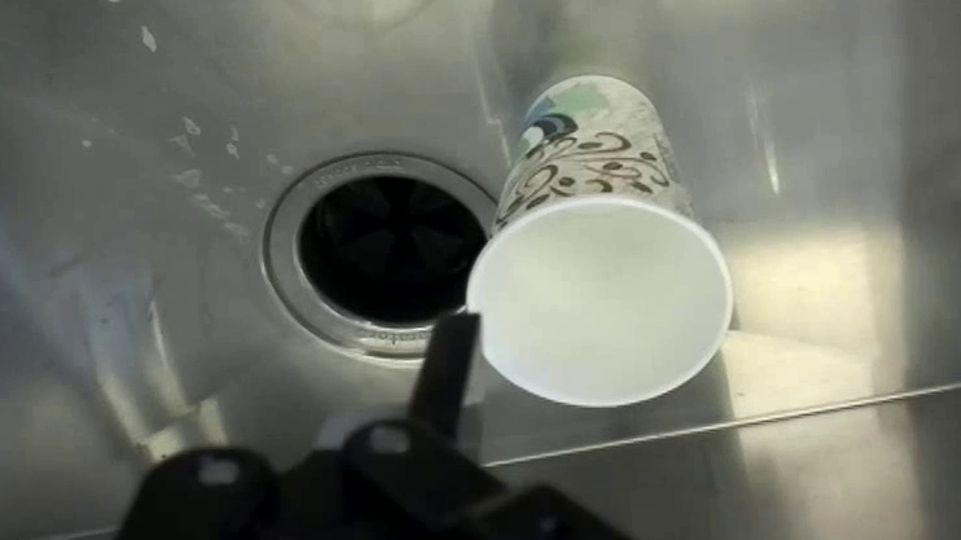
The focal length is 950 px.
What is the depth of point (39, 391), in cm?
47.9
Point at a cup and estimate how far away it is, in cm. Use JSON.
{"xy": [599, 295], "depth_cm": 32.7}
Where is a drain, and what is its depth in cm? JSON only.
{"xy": [374, 222], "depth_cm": 45.7}
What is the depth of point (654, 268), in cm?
31.8
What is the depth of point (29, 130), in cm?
39.3
